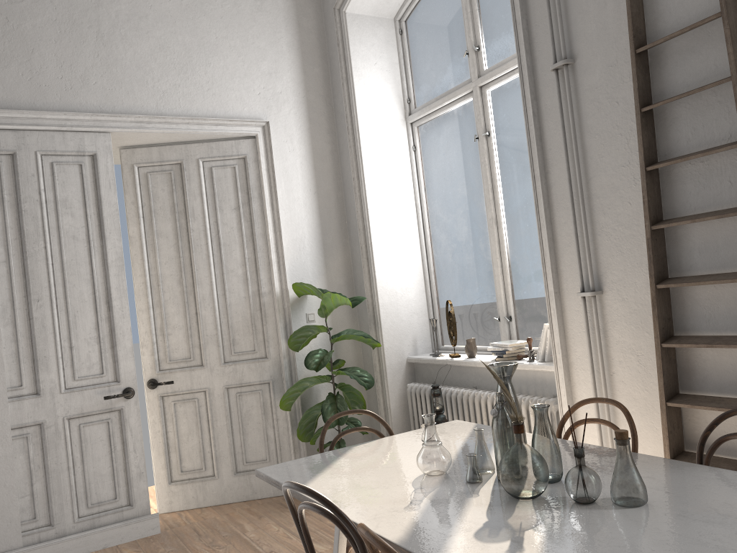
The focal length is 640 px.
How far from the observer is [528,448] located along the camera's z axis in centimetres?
201

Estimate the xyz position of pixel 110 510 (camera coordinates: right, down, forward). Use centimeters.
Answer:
(-175, 155, 433)

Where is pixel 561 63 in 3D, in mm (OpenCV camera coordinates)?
(957, -1085, 3174)

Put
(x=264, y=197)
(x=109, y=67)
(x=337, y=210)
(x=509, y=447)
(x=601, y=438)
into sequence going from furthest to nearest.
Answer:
(x=337, y=210) > (x=264, y=197) > (x=109, y=67) > (x=601, y=438) > (x=509, y=447)

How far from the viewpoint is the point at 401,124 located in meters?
5.26

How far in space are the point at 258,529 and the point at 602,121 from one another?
3.28 m

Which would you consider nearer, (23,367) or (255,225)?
(23,367)

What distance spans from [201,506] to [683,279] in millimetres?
3808

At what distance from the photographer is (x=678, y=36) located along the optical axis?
2697mm

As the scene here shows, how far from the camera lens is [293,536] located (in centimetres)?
407

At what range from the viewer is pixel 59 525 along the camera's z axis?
4157 millimetres

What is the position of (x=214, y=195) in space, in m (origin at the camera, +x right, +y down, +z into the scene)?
(-1.21, -0.68, 4.99)

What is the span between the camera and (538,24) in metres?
3.36

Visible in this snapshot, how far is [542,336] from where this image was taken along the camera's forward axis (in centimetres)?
390

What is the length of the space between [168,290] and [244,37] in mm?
2076

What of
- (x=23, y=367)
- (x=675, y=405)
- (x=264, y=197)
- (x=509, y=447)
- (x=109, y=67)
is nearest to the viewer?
(x=509, y=447)

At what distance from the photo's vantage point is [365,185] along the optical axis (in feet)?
16.6

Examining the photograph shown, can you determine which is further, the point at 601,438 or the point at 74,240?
the point at 74,240

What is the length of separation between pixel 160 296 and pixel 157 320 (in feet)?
0.60

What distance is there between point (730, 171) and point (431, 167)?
2775 mm

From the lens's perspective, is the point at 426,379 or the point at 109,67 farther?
the point at 426,379

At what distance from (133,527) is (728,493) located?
377 cm

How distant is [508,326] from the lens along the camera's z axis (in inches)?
176
